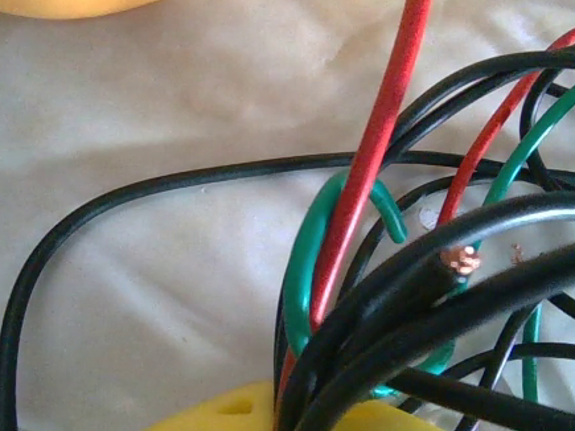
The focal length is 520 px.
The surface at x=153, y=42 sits 116 millimeters from the camera.
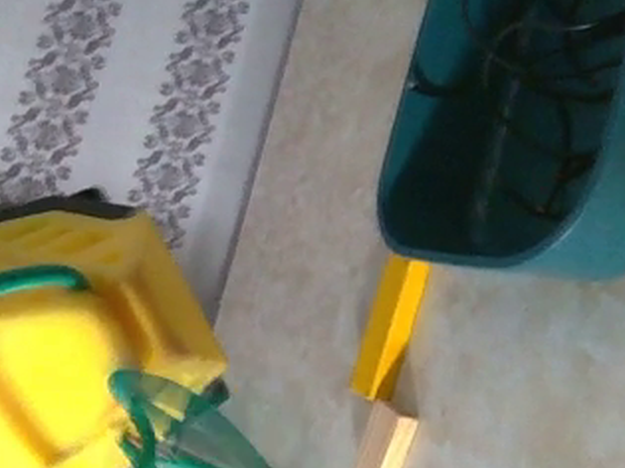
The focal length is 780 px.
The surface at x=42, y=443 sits 110 millimeters from the camera.
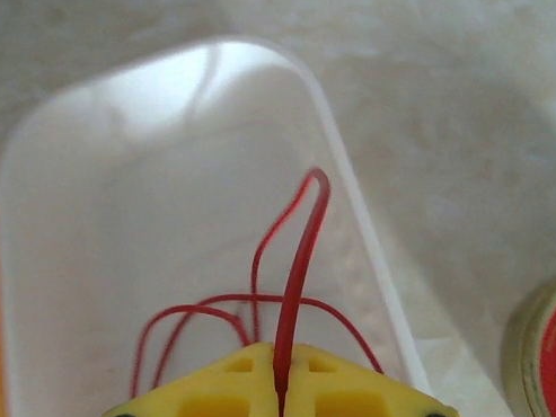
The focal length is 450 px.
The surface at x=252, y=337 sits 234 millimeters from the camera.
